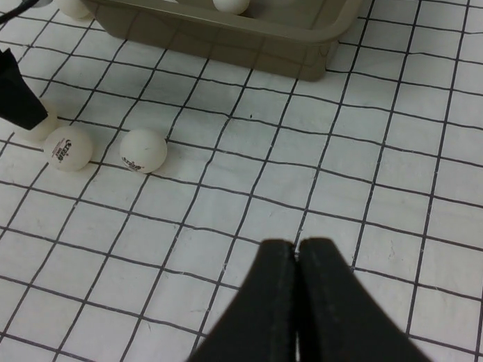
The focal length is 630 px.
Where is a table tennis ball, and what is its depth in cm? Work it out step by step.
Position in the image: (141, 150)
Edge pixels: (120, 151), (166, 151)
Apparent size = 166 - 120 = 46 px
Actual size: about 3.9 cm
Depth = focal length * actual size / apparent size = 630 * 3.9 / 46 = 53.4 cm
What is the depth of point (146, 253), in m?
0.503
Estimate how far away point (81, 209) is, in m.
0.534
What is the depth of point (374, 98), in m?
0.585
